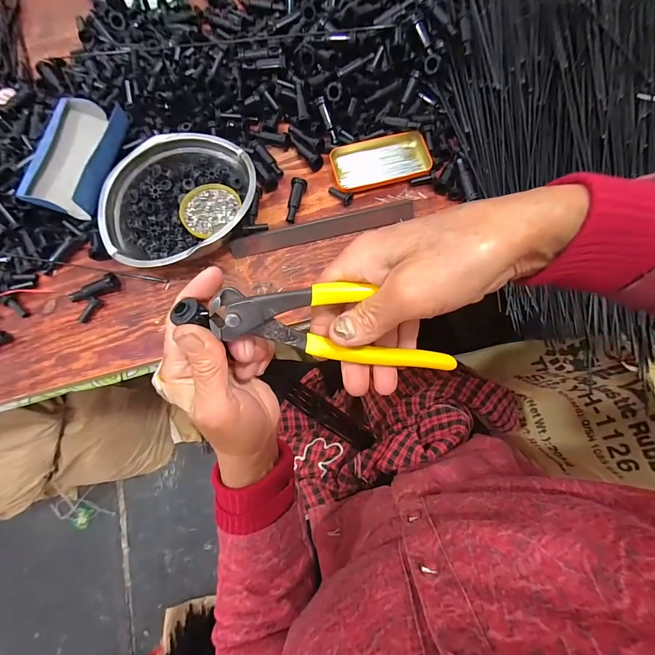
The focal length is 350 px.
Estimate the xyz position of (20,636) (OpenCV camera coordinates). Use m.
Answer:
(-0.977, 0.982, 1.105)

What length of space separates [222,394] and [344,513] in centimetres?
36.7

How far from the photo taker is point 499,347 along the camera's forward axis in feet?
2.549

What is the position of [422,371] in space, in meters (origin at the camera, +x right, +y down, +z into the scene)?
(0.175, 0.080, 0.639)

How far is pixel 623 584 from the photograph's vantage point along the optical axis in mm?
158

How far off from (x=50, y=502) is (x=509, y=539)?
149.7cm

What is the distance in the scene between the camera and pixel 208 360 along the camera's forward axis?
20.7 cm

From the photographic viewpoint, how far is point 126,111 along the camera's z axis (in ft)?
1.698

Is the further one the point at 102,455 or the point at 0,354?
the point at 102,455

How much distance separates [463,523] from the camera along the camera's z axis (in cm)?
23.6

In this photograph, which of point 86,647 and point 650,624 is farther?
point 86,647

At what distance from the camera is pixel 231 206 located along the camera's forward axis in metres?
0.497

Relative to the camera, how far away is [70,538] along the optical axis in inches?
45.19

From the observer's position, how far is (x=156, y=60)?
54.2 centimetres

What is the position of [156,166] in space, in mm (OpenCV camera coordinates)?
(-250, -236, 507)

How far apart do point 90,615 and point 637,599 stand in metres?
1.518

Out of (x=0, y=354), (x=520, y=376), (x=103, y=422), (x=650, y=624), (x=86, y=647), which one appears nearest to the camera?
(x=650, y=624)

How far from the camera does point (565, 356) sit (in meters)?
0.604

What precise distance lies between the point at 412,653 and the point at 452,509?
0.121 metres

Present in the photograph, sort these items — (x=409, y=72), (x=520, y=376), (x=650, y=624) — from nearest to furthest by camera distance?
(x=650, y=624) → (x=409, y=72) → (x=520, y=376)

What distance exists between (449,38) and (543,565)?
2.228 ft

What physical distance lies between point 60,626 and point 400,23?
1.812 metres

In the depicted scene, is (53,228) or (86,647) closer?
(53,228)
